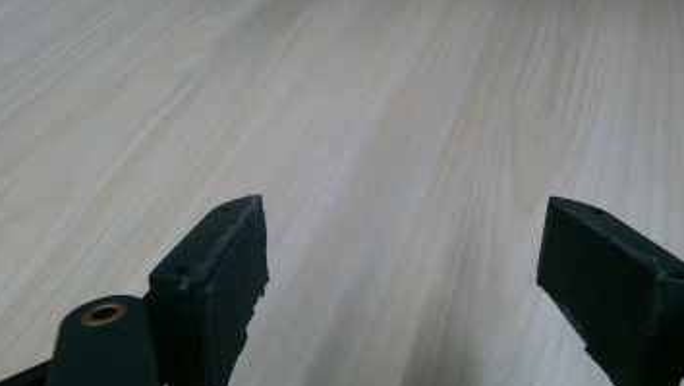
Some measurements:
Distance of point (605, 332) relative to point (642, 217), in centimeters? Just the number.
10

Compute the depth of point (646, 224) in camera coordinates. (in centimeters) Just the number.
15

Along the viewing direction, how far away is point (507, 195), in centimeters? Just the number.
16

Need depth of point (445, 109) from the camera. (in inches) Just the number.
7

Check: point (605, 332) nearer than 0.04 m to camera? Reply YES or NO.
NO

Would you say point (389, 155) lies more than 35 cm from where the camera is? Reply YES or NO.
NO

